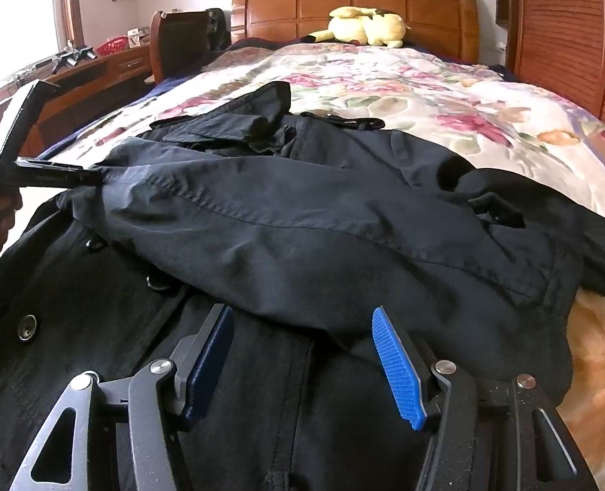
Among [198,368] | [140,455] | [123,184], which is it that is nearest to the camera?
[140,455]

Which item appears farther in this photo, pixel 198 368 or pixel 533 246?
pixel 533 246

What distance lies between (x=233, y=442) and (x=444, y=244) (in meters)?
0.16

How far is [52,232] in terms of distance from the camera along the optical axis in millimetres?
229

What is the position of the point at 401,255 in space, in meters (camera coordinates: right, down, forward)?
(0.056, 0.006, 0.159)

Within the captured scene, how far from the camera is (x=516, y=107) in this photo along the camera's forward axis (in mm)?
414

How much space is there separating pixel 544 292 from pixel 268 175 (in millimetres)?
214

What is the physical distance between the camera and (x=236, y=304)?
0.522 ft

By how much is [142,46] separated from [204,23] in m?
0.43

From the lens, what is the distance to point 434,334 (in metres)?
0.13

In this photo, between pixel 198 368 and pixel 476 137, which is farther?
pixel 476 137

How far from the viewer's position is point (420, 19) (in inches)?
44.10

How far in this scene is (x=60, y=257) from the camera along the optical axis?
0.20 m

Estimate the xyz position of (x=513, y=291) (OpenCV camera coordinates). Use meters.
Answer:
(0.127, 0.029, 0.140)

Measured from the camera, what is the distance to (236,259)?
0.17 m

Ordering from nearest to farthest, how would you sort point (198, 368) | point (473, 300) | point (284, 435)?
1. point (198, 368)
2. point (284, 435)
3. point (473, 300)

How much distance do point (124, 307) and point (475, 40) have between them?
1869mm

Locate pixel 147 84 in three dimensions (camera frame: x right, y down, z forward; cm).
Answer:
(-88.3, -90.6, 128.6)

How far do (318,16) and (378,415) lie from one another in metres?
1.76

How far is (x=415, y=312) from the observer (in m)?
0.14

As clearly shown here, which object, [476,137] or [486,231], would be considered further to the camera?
[476,137]

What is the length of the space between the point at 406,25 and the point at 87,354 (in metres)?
1.76

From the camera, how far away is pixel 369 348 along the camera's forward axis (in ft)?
0.45
